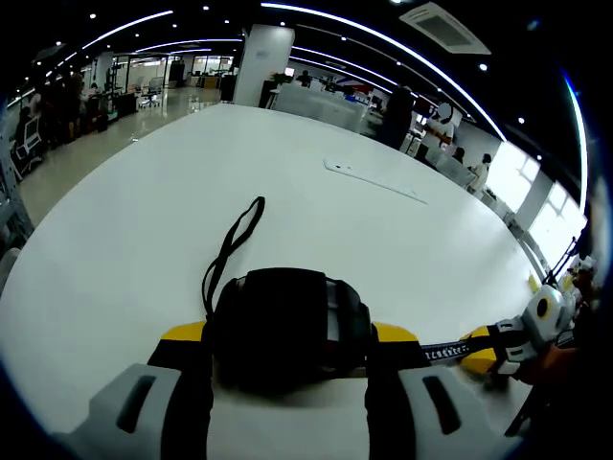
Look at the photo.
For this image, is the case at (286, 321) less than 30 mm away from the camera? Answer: No.
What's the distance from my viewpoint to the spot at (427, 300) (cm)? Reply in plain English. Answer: Seen from the camera, the spot at (427, 300) lies at a depth of 20.5 cm.
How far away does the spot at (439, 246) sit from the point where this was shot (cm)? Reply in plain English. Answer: The camera sees the spot at (439, 246) at a depth of 30.9 cm.
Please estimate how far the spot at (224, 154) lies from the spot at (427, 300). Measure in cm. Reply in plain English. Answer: The spot at (224, 154) and the spot at (427, 300) are 40.1 cm apart.
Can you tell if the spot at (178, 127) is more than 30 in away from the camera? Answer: No.
